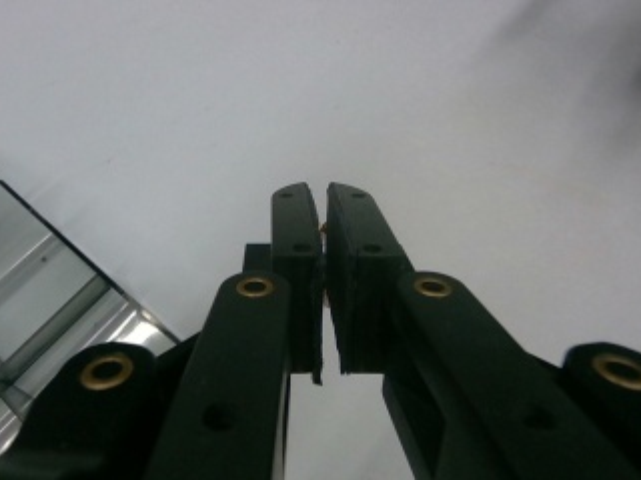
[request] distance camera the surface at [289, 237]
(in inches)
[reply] 3.6in
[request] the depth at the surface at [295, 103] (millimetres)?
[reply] 276mm
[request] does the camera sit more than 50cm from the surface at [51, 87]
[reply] No
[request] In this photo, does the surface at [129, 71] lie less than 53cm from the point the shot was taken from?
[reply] Yes
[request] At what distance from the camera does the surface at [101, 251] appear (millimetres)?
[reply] 225mm
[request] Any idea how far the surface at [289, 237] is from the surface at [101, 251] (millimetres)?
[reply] 173mm
